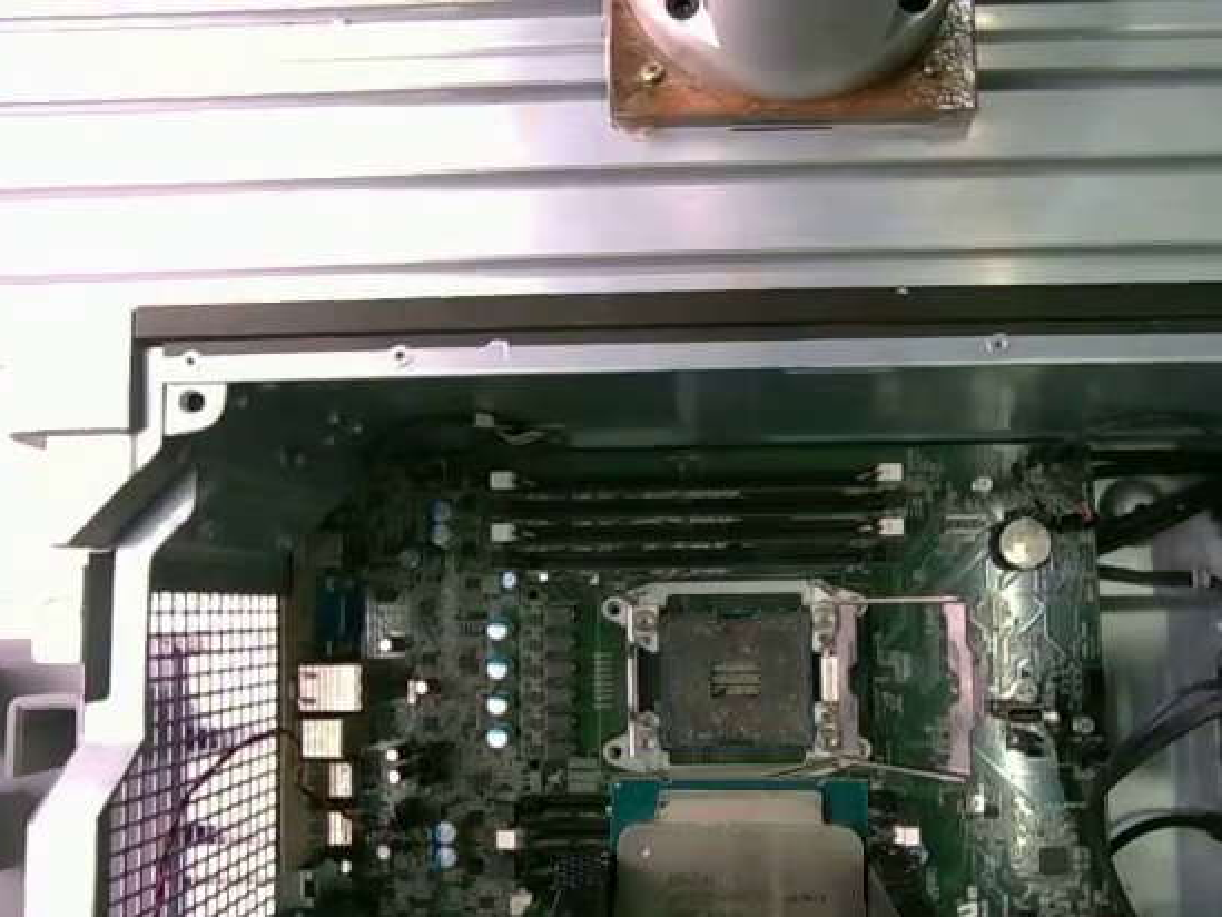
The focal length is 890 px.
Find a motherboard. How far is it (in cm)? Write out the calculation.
Position in the image: (559, 622)
Endpoints: (303, 710), (1098, 710)
Size in pixels = 1098 - 303 = 795 px
Actual size ~ 29.9 cm
Distance from the camera = focal length * actual size / size in pixels = 890 * 29.9 / 795 = 33.5 cm
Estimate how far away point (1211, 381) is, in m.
0.25
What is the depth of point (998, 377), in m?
0.23
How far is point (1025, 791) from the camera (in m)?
0.34
